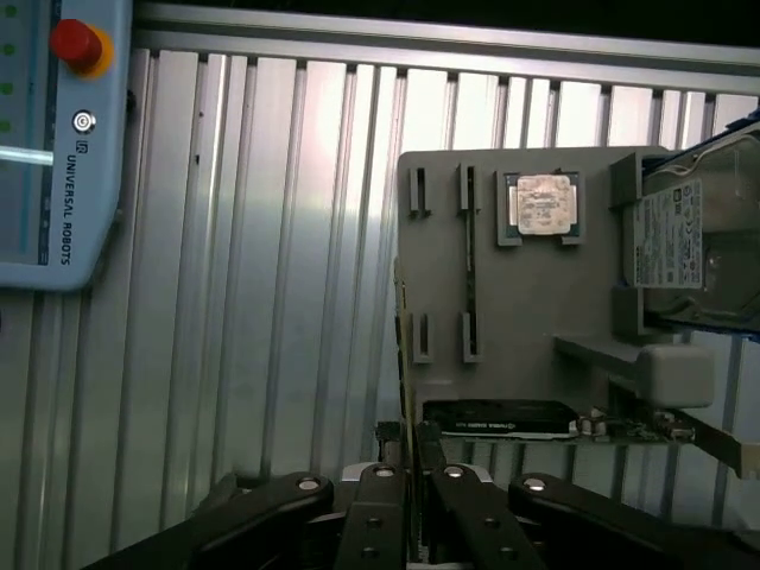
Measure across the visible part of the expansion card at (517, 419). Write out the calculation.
True span ≈ 9.7 cm
Edge pixels: (423, 417), (579, 421)
Apparent span = √((579 − 423)² + (421 − 417)²) = 156 px
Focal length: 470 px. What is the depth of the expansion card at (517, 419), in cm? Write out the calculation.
Depth = focal length × true span ÷ apparent span = 470 × 9.7 ÷ 156 = 29.2 cm
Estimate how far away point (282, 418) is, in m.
0.371
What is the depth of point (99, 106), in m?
0.333
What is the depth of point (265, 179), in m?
0.371
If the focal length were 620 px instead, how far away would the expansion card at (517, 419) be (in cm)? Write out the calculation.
Depth = focal length × true span ÷ apparent span = 620 × 9.7 ÷ 156 = 38.6 cm
